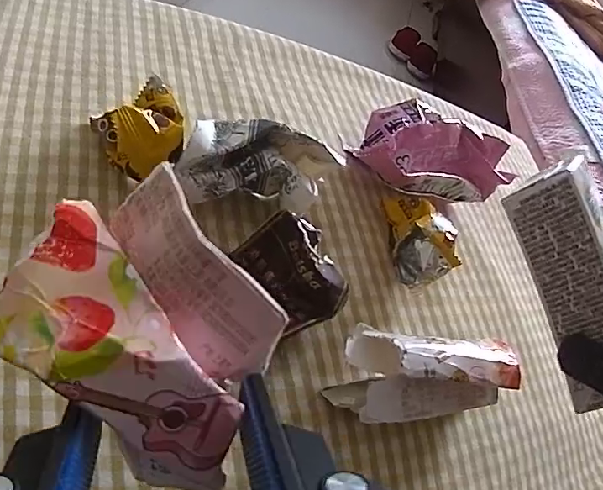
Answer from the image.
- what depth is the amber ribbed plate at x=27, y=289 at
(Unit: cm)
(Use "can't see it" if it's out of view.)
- can't see it
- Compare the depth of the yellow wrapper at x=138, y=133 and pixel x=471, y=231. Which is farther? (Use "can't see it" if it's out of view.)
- My answer is pixel x=471, y=231.
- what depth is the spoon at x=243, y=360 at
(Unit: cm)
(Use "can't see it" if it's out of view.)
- can't see it
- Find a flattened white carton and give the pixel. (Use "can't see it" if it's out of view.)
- x=420, y=385
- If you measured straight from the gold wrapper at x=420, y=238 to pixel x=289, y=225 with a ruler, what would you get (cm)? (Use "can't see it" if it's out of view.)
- Roughly 9.1 cm in a straight line.
